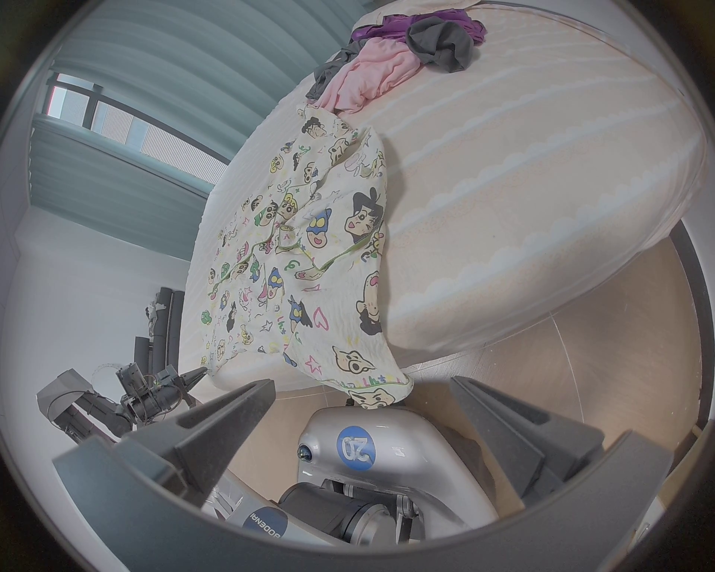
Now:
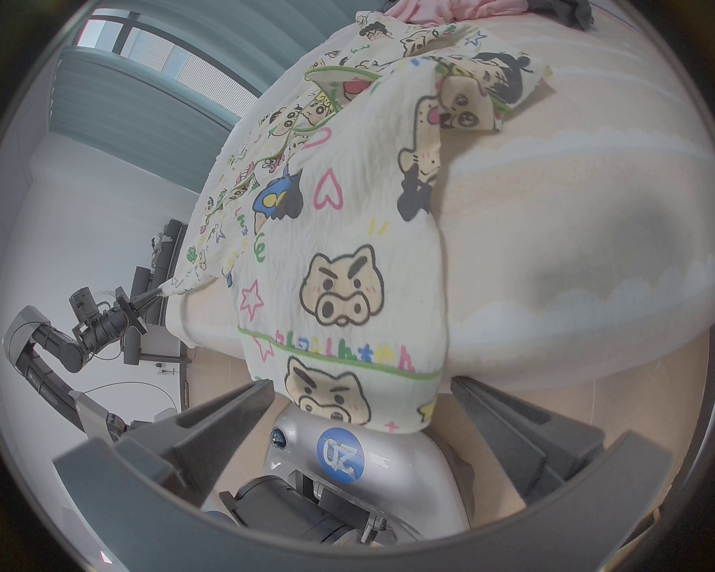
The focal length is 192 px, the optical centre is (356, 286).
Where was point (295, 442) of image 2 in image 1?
[319, 453]
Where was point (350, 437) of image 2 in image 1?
[359, 430]
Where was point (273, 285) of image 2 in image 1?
[287, 323]
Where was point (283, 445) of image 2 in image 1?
[309, 457]
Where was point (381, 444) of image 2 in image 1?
[387, 433]
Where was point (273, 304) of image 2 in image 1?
[289, 332]
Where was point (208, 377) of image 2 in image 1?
hidden
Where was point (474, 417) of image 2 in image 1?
on the gripper
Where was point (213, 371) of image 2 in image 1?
hidden
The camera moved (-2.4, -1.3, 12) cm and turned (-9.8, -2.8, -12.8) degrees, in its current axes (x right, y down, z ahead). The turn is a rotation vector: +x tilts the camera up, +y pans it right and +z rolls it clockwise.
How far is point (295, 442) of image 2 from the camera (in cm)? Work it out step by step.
Match in image 1: (319, 453)
Lens distortion: too large to triangulate
Estimated depth ~ 30.1 cm
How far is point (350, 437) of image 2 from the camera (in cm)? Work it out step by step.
Match in image 1: (359, 430)
Lens distortion: too large to triangulate
Estimated depth ~ 25.9 cm
